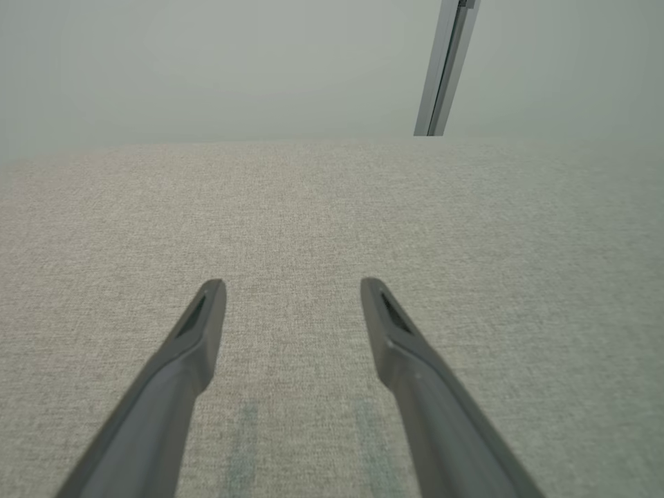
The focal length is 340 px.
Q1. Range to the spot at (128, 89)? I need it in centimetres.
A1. Roughly 56.4 cm.

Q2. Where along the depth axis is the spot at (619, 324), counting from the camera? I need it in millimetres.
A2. Roughly 184 mm.

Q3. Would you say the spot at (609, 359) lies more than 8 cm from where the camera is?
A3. Yes.

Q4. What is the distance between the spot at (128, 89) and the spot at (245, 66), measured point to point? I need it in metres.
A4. Roughly 0.209 m.

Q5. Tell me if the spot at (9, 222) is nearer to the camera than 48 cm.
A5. Yes.

